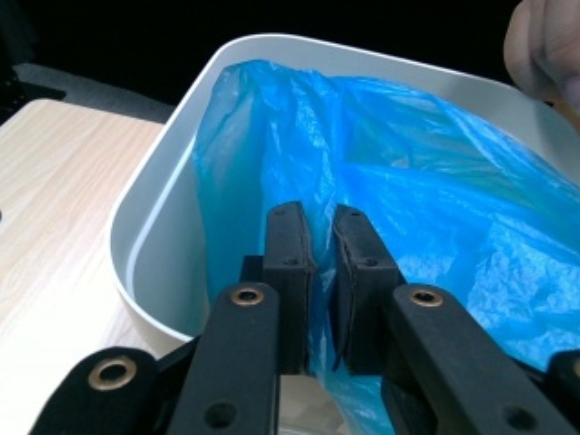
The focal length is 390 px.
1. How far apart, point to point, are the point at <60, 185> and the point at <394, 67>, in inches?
Best guess: 18.1 in.
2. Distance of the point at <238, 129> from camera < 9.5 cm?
No.
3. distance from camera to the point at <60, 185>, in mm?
The depth is 501 mm.
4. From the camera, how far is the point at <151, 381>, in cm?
Estimated at 5.6 cm.
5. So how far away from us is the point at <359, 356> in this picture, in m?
0.083 m, roughly.
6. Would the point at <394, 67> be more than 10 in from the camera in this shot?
No.
